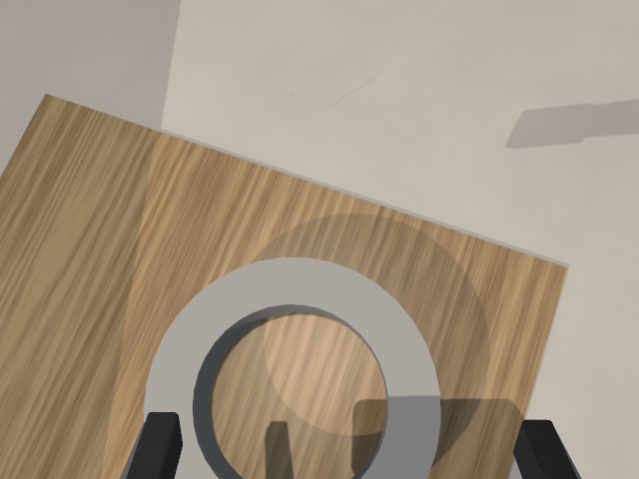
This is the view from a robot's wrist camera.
### Say how the jaws should travel, in their own frame, to arrive at the surface at (466, 152).
a) right by 6.2cm, up by 0.6cm, forward by 15.7cm b) left by 6.2cm, up by 0.6cm, forward by 15.7cm
a

### Should the end effector go left or right so it's aligned with the roll of tape at pixel (286, 293)?
a) right b) left
b

### how much sideways and how much vertical for the gripper to target the surface at (320, 111)
(in centimeters)
left by 0.6cm, up by 1.9cm

### I need the approach-axis distance from the fingertips to the roll of tape at pixel (286, 293).
a) 9.4cm b) 14.0cm
a

### vertical offset of the surface at (26, 10) from the tool axis in the end effector's frame?
a) up by 5.7cm b) down by 5.7cm
a

### Q: lateral offset of the surface at (26, 10) from the end effector's fingertips.
a) left by 16.6cm b) right by 16.6cm
a

### Can you tell how far the surface at (320, 111) is from the camera?
a) 76.0cm b) 16.3cm c) 27.2cm d) 45.5cm
c

